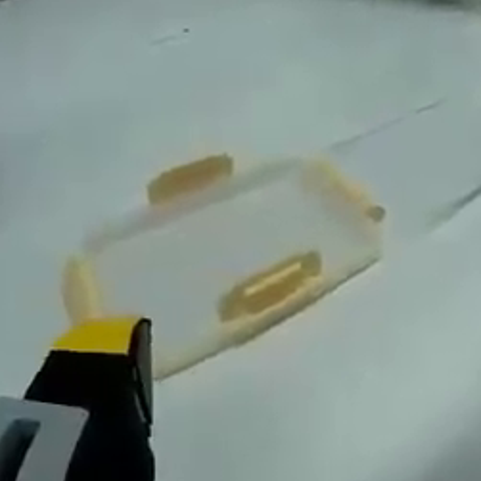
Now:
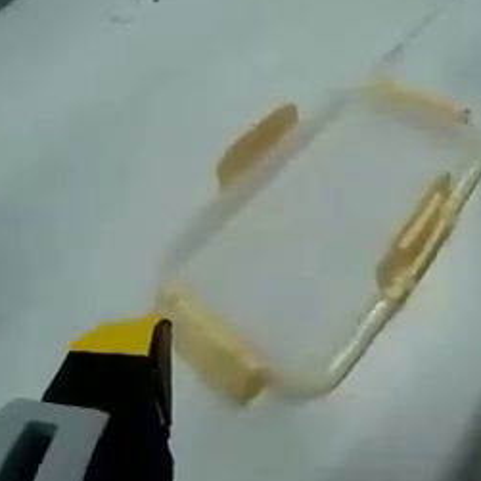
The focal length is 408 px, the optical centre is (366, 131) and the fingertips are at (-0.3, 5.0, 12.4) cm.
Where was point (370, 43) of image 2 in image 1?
[343, 127]
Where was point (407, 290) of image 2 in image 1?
[249, 332]
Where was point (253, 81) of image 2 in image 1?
[237, 127]
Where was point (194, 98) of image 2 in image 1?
[172, 126]
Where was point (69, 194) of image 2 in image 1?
[45, 167]
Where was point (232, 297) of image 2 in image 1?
[120, 287]
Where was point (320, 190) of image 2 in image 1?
[224, 233]
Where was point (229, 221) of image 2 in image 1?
[145, 232]
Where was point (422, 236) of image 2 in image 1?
[272, 293]
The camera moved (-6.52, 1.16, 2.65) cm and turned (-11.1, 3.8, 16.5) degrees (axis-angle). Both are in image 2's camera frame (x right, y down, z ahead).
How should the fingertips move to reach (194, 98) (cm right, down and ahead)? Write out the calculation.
Same point in image 1: (172, 126)
Lens distortion: too large to triangulate
Estimated depth ≈ 29.1 cm
Right of the camera ≈ -13.1 cm
Down from the camera ≈ -2.5 cm
From the fingertips = (right, down, depth) − fingertips = (-13.1, -2.5, 29.1) − (-0.3, 5.0, 12.4) = (-12.8, -7.5, 16.7) cm
Is that point where the fingertips would close? no
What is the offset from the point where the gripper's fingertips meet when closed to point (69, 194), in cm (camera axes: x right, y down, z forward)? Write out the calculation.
Same point in image 1: (45, 167)
Lens distortion: too large to triangulate
Estimated depth ≈ 22.5 cm
Right of the camera ≈ -20.6 cm
Down from the camera ≈ 4.4 cm
From the fingertips = (right, down, depth) − fingertips = (-20.6, 4.4, 22.5) − (-0.3, 5.0, 12.4) = (-20.3, -0.6, 10.1) cm
Is that point where the fingertips would close? no
